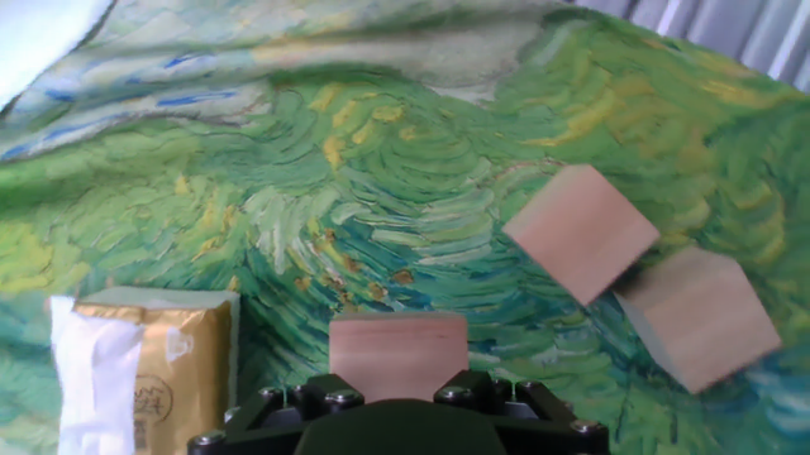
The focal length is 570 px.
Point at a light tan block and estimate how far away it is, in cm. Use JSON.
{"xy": [690, 302], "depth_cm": 33.2}
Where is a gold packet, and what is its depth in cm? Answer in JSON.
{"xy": [190, 317], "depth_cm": 34.1}
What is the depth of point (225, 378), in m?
0.365
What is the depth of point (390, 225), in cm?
38.9
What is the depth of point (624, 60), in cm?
37.4
